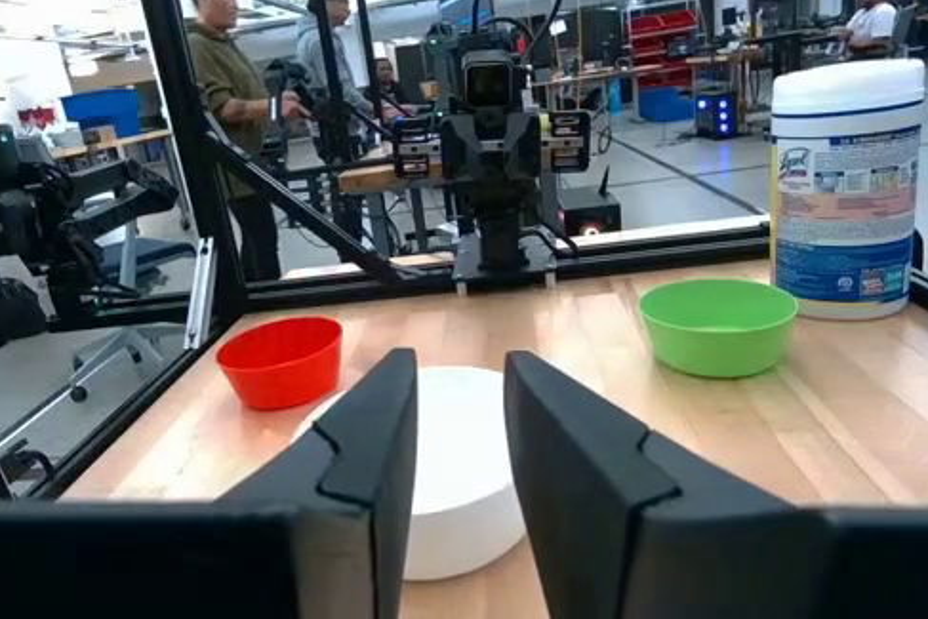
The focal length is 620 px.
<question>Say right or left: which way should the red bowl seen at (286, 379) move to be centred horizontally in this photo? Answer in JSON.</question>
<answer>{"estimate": "right"}</answer>
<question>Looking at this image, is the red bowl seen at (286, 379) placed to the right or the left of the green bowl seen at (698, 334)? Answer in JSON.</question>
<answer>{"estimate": "left"}</answer>
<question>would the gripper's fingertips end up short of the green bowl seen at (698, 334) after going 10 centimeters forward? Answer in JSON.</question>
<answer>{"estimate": true}</answer>
